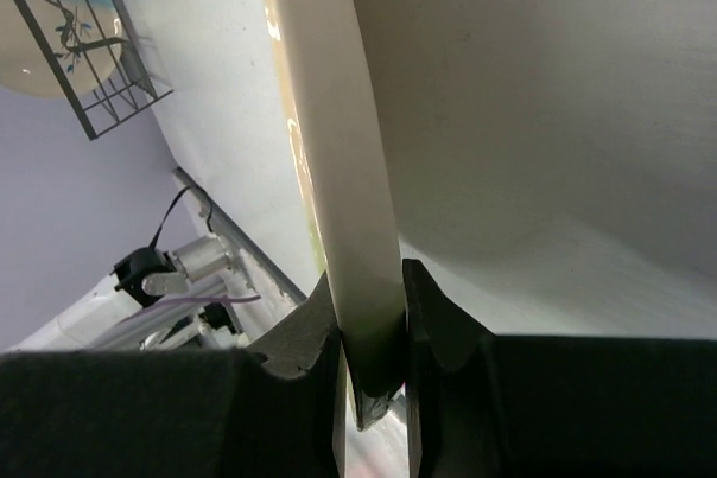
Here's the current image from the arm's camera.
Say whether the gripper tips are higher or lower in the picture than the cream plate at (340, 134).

lower

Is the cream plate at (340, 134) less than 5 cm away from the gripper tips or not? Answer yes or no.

no

